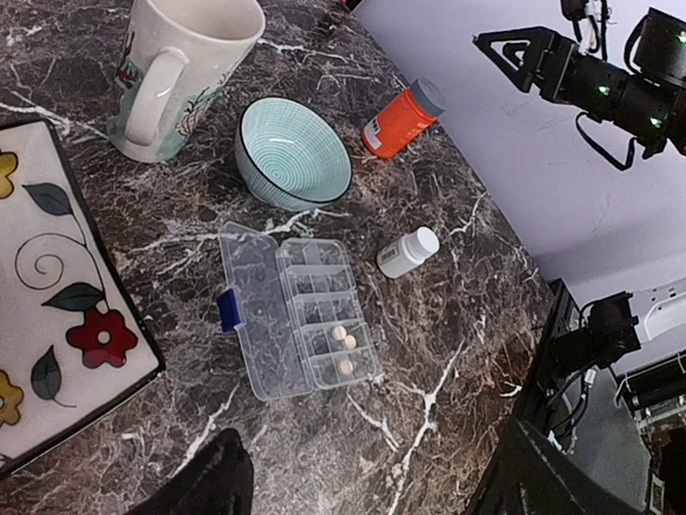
Rotate the picture 90 degrees clockwise. Does the mug end up above or below the orange bottle seen at column 416, row 108? -> above
Suppose the robot spins its wrist half a turn around the camera's viewing axis. Would the mug then appear right or left of the orange bottle seen at column 416, row 108? -> right
Suppose you skip the orange bottle seen at column 416, row 108 except when it is farther from the camera than the mug. Do you skip the orange bottle seen at column 416, row 108? -> no
